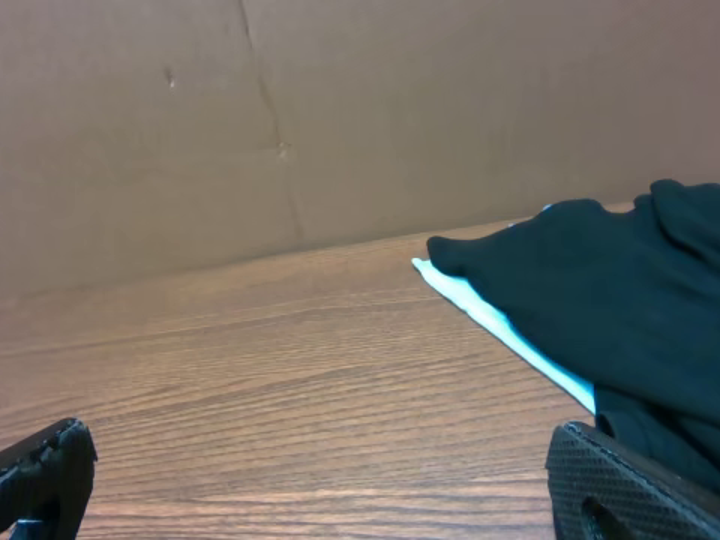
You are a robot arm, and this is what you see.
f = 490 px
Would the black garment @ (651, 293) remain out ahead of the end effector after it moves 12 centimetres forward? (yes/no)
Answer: Yes.
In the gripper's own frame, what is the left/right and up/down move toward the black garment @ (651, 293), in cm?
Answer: 27.3 centimetres to the right / 11.4 centimetres down.
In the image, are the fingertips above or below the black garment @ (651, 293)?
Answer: Below.
